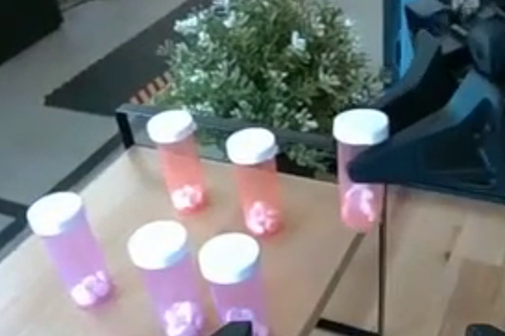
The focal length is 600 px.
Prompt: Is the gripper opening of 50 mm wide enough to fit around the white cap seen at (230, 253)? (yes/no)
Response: Yes.

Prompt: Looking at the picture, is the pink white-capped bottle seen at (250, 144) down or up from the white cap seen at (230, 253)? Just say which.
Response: Up.

